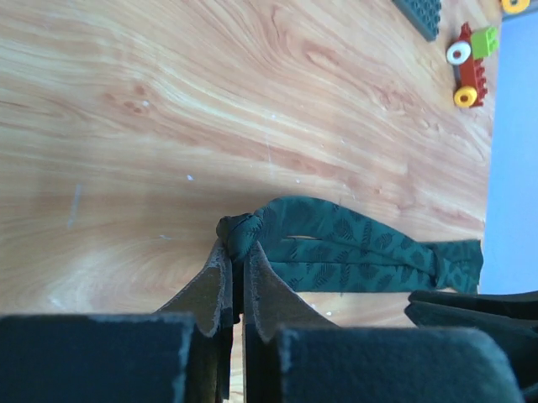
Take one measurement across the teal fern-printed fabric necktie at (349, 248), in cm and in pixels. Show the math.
True size ≈ 7.8 cm
Endpoints: (348, 291), (350, 210)
Size in the image = √((350 − 348)² + (291 − 210)²) = 81 px
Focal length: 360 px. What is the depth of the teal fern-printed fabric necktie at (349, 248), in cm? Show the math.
Distance = focal length × true size ÷ size in the image = 360 × 7.8 ÷ 81 = 34.7 cm
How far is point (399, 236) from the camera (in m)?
0.400
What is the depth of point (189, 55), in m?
0.223
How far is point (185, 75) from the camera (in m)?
0.222
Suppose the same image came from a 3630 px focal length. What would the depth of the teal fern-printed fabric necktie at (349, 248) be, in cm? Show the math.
Distance = focal length × true size ÷ size in the image = 3630 × 7.8 ÷ 81 = 349.6 cm
